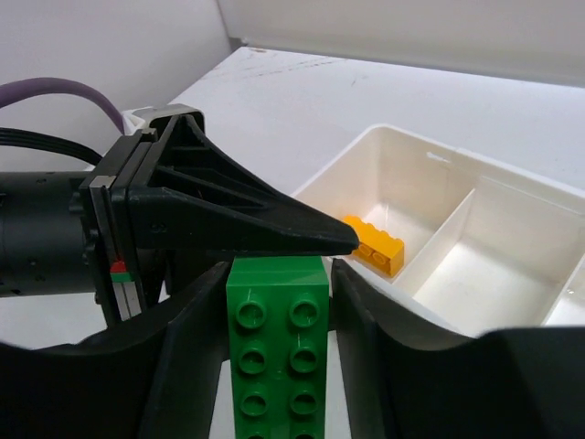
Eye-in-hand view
Prompt: If a robot that mixes up left and right were told to grab the one on the left in this view, which of the long studded green lego @ [277, 294] or the yellow-orange lego @ [380, 251] would it grab? Format: JSON
Response: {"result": "the yellow-orange lego"}

Prompt: If the long studded green lego @ [277, 294] were moved to exactly where the yellow-orange lego @ [380, 251] is, would it look bigger in the photo? Format: JSON
Response: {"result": "no"}

Prompt: Would it be false to say the long studded green lego @ [277, 294] is to the right of the yellow-orange lego @ [380, 251] from the camera's view? Format: JSON
Response: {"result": "yes"}

